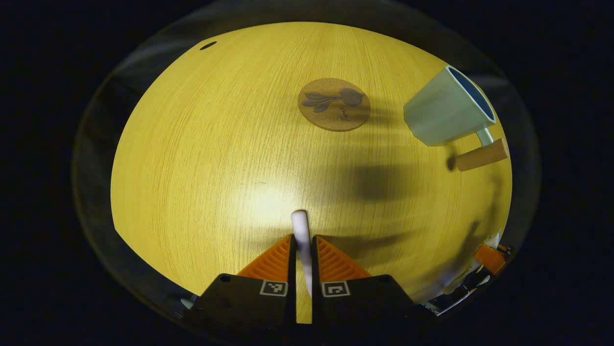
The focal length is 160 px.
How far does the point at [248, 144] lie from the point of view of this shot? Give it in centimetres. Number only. 15.5
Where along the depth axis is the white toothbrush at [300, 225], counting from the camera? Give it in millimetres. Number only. 137
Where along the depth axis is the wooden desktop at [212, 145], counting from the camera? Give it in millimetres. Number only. 155
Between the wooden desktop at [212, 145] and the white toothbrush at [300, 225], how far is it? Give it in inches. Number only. 5.5
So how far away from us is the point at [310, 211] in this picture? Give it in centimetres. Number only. 14.8
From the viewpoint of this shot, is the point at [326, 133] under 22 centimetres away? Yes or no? Yes.
